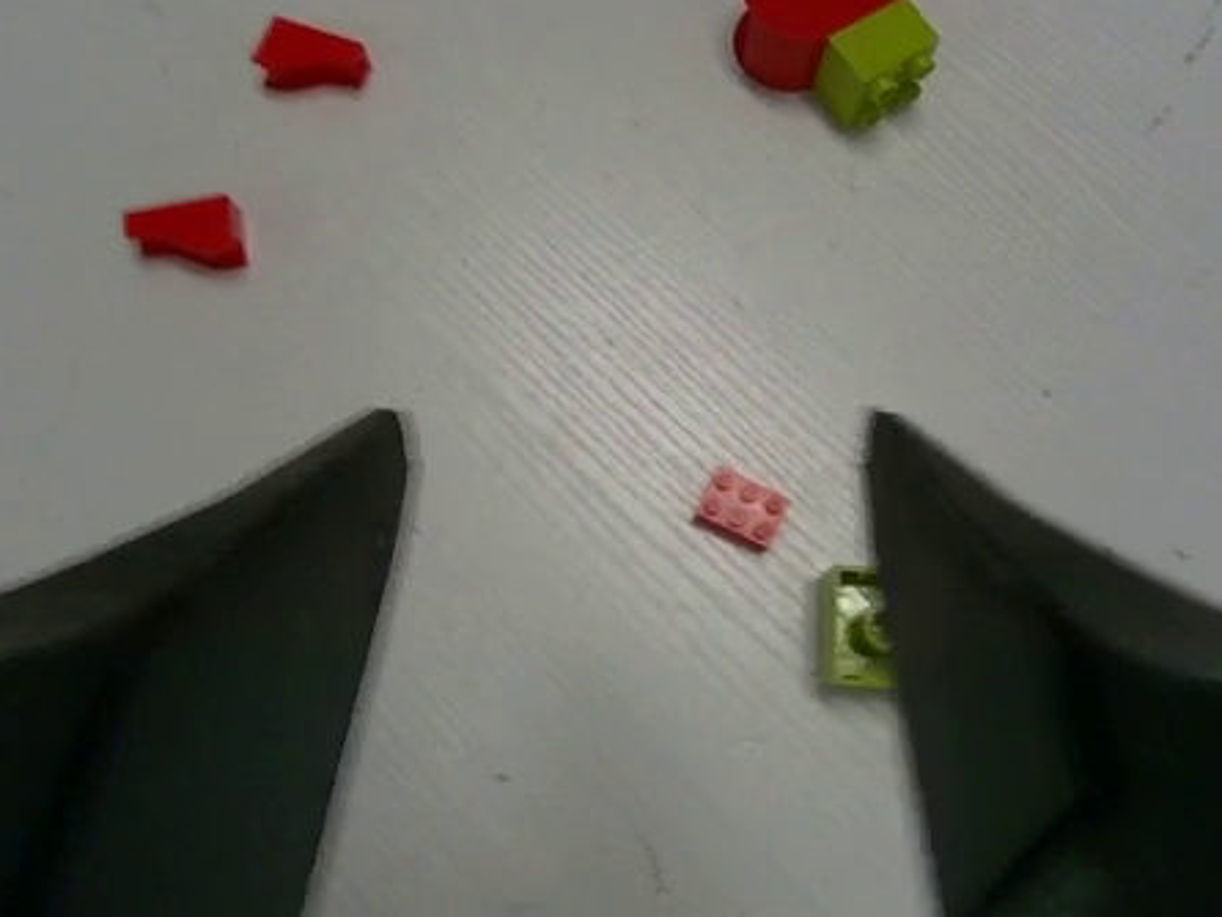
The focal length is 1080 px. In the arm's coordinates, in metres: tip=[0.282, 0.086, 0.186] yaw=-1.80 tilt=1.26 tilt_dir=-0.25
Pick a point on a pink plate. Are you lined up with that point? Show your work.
Pink plate: at (742, 509)
Going straight down, the gripper lands at: (611, 595)
Gap right in the image ≈ 0.037 m
Gap up in the image ≈ 0.024 m
Image right, in the arm's axes = (cos(yaw), sin(yaw)) = (cos(-1.80), sin(-1.80)) = (-0.227, -0.974)
Image up, in the arm's axes = (-sin(yaw), cos(yaw)) = (0.974, -0.227)
Move = gap right · image right + gap up · image up = 0.037 · (-0.227, -0.974) + 0.024 · (0.974, -0.227) = (0.015, -0.041) m
Goal = tip + move = (0.282, 0.086) + (0.015, -0.041) = (0.297, 0.045) m
Distance to move = √(0.015² + (-0.041)²) = 0.044 m
Lined up (within 0.02 m)? 0.044 ≥ 0.02, so no
